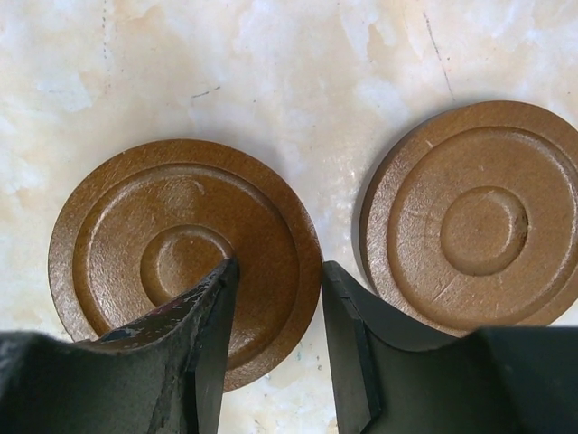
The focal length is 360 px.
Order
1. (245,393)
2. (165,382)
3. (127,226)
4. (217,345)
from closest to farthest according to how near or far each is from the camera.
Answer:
(165,382) < (217,345) < (127,226) < (245,393)

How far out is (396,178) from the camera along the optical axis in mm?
145

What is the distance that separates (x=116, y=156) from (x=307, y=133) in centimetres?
7.6

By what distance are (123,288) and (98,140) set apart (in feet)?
0.200

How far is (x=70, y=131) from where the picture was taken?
0.141 m

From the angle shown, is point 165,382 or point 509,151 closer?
point 165,382

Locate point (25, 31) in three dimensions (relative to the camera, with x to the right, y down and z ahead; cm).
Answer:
(-10.0, -7.2, 13.4)

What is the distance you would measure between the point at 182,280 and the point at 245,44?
99mm

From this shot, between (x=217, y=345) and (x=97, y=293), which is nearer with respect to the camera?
(x=217, y=345)

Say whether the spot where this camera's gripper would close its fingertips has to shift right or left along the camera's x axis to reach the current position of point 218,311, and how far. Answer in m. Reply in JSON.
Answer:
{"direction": "left", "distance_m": 0.018}

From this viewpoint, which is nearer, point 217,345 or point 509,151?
point 217,345

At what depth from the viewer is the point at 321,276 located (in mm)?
148

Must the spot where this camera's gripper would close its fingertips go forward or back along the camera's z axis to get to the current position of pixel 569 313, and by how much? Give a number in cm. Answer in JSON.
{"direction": "forward", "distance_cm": 2.3}

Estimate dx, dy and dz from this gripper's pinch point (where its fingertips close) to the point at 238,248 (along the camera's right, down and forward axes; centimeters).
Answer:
(-1.7, -0.9, -0.3)

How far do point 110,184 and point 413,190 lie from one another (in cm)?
12.1

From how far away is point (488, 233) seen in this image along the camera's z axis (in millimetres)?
156

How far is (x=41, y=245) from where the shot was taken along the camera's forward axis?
148 mm

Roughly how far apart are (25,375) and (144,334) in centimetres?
4.3

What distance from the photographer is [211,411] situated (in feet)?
0.324

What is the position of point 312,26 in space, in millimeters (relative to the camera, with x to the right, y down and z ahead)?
(9, -77, 141)

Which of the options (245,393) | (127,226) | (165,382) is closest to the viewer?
(165,382)

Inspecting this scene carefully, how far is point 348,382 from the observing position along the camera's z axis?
0.304ft

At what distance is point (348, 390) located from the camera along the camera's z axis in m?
0.093

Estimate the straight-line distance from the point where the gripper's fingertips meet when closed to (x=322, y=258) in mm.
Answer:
21

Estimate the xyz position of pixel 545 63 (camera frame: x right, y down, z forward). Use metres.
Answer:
(0.111, -0.067, 0.150)

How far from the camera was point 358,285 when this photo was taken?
0.370 feet

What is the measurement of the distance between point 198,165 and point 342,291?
0.243ft
